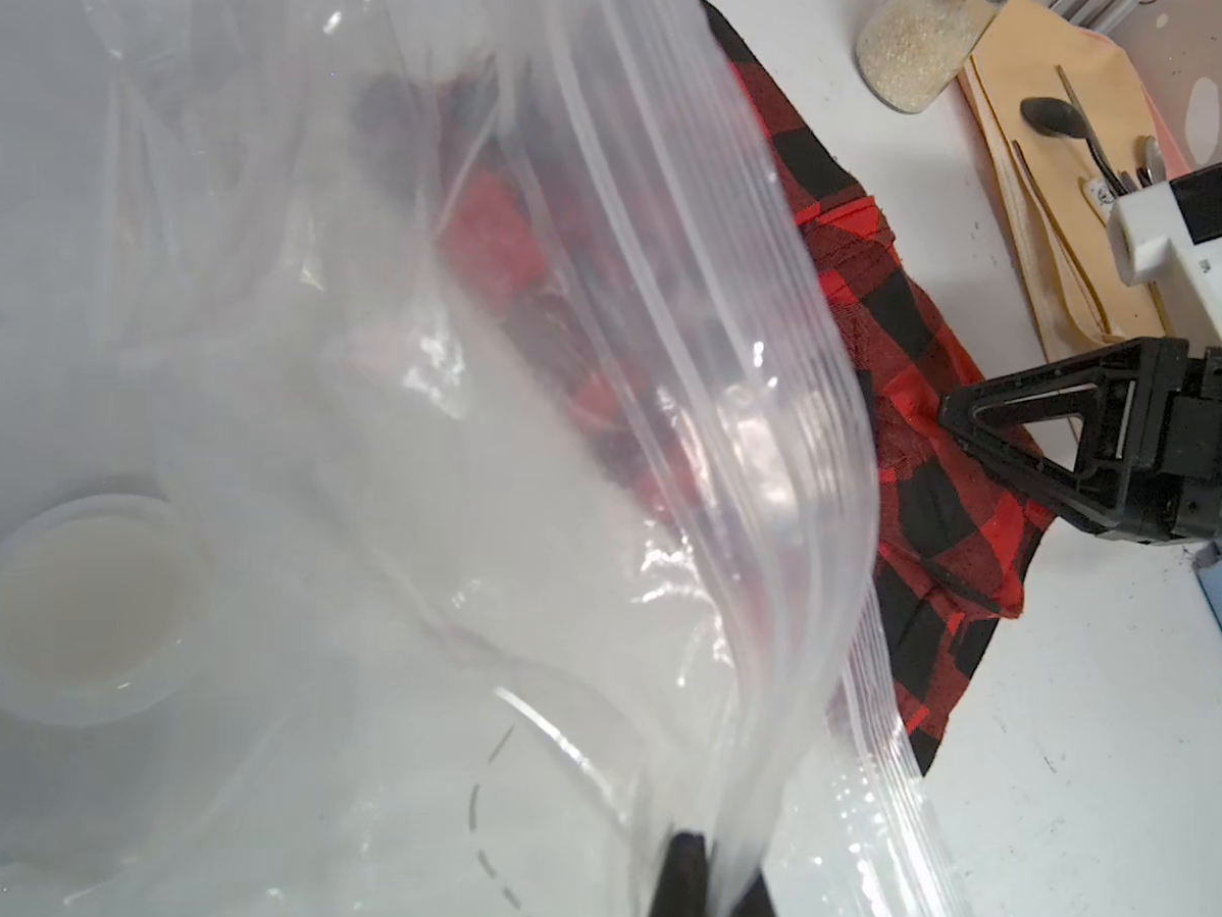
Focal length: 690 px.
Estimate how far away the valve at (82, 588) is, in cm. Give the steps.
True span: about 5.6 cm
Edges: (82, 498), (82, 727)
Apparent span = 727 - 498 = 229 px
Distance from the camera = focal length * true span / apparent span = 690 * 5.6 / 229 = 16.9 cm
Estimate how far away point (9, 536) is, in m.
0.176
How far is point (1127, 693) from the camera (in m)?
0.361
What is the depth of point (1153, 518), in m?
0.249
